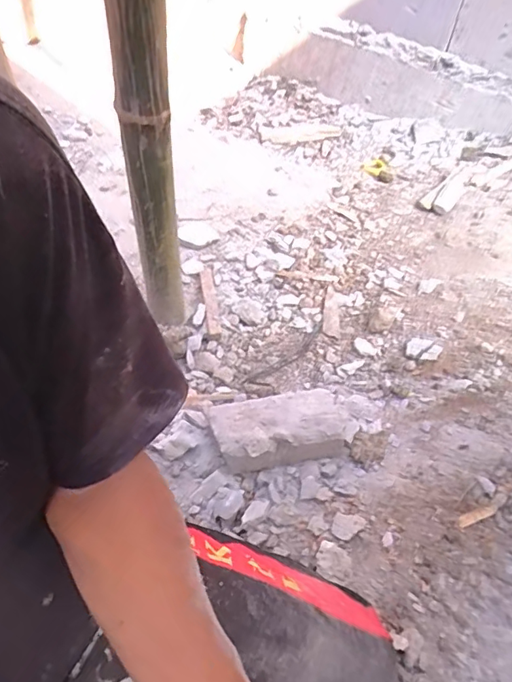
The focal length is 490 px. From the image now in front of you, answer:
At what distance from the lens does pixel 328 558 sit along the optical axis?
688 millimetres

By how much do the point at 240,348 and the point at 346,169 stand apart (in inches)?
28.41

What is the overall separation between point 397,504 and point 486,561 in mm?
133

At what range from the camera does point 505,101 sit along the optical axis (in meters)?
1.252

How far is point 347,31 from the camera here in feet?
4.836

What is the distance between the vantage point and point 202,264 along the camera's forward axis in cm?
109.0

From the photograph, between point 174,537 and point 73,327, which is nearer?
point 73,327

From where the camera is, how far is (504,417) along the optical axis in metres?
0.787

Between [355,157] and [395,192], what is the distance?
236 mm

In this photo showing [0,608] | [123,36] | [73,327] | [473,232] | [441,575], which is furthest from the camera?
[473,232]

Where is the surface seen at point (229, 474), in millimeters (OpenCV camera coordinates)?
(-43, 214, 790)

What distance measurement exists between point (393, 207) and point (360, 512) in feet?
2.697

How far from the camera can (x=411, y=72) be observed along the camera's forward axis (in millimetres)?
1424

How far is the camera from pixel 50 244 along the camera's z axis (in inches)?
8.51

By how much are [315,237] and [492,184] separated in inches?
18.56

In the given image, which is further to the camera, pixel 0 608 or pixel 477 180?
pixel 477 180

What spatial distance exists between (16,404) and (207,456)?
592 millimetres

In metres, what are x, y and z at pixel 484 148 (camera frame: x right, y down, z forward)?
(0.613, -0.516, 1.318)

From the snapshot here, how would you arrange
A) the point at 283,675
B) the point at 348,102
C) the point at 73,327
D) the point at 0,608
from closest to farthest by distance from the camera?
the point at 73,327
the point at 0,608
the point at 283,675
the point at 348,102

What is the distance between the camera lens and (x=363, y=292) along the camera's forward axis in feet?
3.444

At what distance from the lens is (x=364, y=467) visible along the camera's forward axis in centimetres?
78.2

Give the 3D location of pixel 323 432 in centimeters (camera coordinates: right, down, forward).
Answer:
(10.4, 14.3, 76.4)

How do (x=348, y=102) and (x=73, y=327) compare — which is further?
(x=348, y=102)
